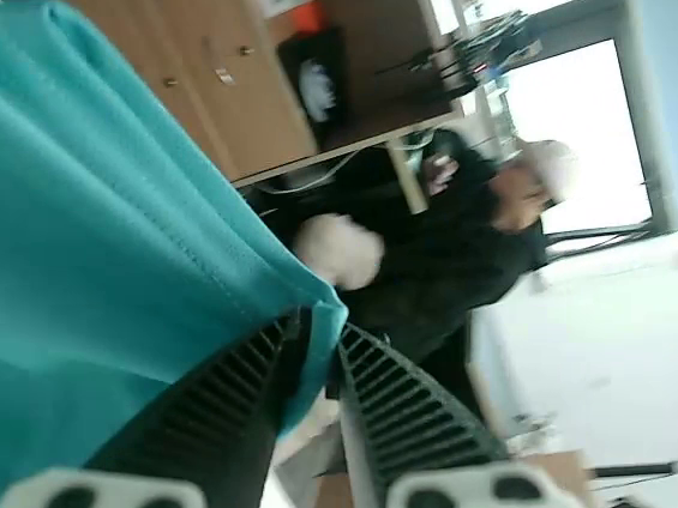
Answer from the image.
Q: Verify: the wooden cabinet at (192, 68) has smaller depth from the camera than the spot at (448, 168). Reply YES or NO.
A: YES
